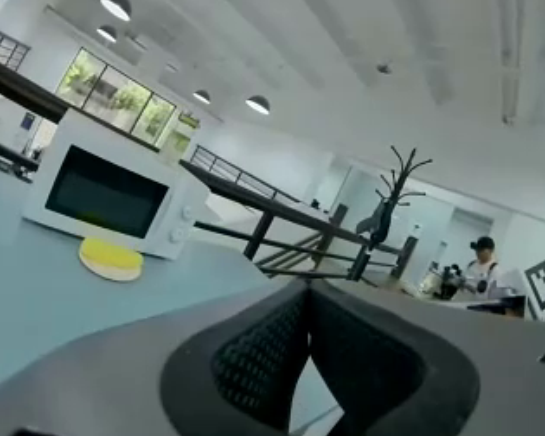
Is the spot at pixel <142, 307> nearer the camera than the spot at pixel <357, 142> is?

yes

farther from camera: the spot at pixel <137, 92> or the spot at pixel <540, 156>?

spot at pixel <137, 92>

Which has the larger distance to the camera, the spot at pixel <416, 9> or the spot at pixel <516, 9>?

spot at pixel <416, 9>

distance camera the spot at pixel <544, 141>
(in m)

2.48

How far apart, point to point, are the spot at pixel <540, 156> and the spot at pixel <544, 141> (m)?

0.25

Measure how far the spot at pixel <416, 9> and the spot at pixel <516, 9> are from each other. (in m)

1.31

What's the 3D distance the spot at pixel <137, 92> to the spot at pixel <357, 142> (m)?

5.74

